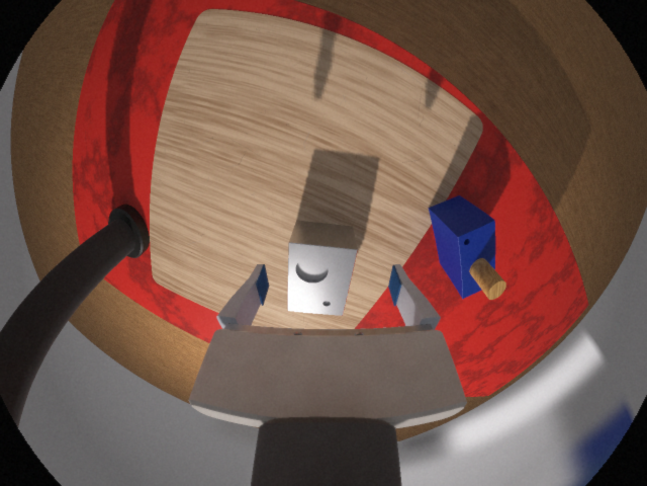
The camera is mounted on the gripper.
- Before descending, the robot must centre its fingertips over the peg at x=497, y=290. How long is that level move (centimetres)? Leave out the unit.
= 15.9
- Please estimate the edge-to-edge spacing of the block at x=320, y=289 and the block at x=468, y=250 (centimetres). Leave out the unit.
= 9.5
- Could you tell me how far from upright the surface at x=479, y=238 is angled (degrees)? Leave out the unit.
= 90
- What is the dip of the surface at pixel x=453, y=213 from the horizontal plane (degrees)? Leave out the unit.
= 90
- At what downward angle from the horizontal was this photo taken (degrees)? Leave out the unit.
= 61
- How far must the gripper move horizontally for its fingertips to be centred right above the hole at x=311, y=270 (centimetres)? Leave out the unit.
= 3.1
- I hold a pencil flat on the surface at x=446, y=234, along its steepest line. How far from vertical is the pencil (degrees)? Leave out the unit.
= 0
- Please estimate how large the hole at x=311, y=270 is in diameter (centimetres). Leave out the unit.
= 3.3
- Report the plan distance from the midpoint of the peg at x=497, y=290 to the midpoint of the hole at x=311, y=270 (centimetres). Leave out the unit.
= 17.7
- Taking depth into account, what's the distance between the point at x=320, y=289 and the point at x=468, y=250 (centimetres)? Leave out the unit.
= 15.9
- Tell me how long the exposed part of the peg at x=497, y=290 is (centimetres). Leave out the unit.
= 3.9
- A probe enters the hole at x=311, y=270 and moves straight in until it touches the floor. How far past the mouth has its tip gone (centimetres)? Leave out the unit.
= 0.5
